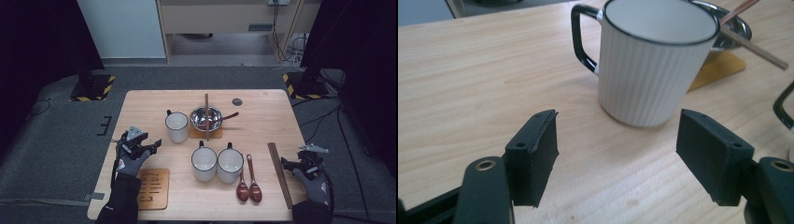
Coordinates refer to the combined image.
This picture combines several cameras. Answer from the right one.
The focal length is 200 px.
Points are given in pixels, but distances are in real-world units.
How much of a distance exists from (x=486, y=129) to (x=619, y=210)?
0.142 meters

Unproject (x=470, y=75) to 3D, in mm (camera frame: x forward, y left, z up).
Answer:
(239, 150, 43)

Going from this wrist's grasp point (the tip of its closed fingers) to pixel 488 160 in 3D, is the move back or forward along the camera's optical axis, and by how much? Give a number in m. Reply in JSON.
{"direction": "back", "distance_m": 0.047}

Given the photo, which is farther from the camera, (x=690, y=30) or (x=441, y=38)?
(x=441, y=38)

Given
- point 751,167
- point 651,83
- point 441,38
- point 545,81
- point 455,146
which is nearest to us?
point 751,167

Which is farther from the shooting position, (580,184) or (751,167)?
(580,184)

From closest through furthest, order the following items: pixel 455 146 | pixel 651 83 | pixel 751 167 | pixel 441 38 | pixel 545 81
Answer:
1. pixel 751 167
2. pixel 651 83
3. pixel 455 146
4. pixel 545 81
5. pixel 441 38

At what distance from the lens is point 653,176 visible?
173 millimetres

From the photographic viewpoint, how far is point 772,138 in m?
0.206

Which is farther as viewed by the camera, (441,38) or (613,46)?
(441,38)

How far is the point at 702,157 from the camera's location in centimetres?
8.4

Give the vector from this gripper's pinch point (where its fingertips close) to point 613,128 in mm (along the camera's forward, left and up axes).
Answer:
(89, -7, -9)

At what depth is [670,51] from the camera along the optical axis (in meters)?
0.138

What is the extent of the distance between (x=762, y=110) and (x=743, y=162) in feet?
0.704

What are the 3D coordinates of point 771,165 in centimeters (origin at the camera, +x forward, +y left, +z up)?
(6.1, -5.3, -1.6)

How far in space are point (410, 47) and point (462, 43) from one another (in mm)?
62

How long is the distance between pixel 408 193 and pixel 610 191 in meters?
0.155

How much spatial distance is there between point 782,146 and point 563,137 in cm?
21.8

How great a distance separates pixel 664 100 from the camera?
0.175 metres

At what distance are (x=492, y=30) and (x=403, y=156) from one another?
0.691 feet

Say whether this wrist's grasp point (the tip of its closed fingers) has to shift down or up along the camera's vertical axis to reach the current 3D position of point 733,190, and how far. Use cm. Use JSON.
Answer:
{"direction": "down", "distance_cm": 2.1}

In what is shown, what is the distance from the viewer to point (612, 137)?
0.197 m

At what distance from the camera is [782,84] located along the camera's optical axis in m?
0.262

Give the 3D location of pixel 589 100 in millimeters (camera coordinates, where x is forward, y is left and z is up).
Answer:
(226, 7, 13)

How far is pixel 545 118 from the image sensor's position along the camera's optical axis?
0.089 meters

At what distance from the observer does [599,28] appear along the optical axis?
1.072 ft

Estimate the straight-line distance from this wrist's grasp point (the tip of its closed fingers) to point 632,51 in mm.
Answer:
62
